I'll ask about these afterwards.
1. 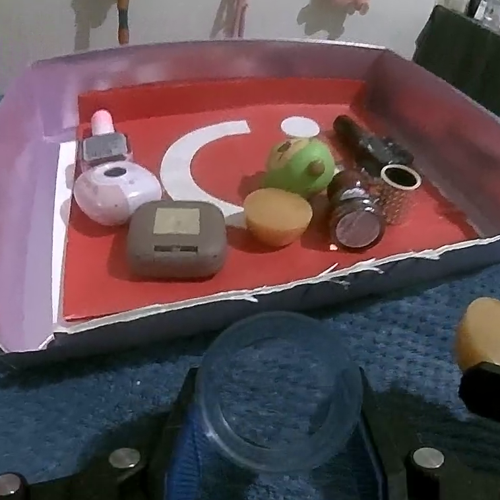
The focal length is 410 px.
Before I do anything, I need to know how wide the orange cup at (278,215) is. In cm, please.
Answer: Around 3.5 cm across.
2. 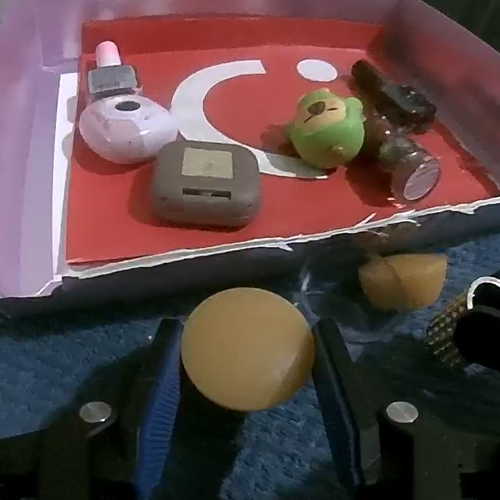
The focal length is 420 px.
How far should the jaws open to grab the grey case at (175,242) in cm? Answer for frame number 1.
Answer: The grey case at (175,242): about 4.8 cm.
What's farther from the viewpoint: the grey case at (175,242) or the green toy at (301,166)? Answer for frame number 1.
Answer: The green toy, it's more distant.
